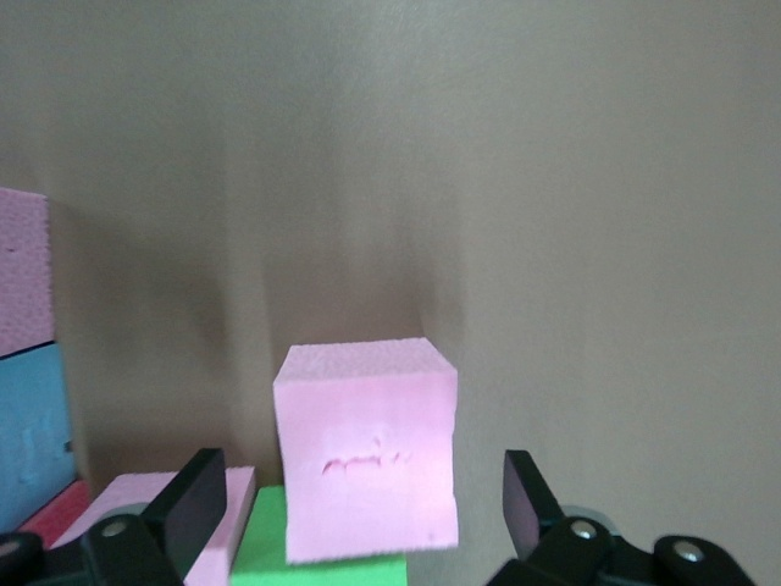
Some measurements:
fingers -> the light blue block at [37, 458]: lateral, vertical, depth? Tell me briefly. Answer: 0.125 m to the left, 0.000 m up and 0.013 m forward, relative to the hand.
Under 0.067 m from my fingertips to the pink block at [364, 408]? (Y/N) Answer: Y
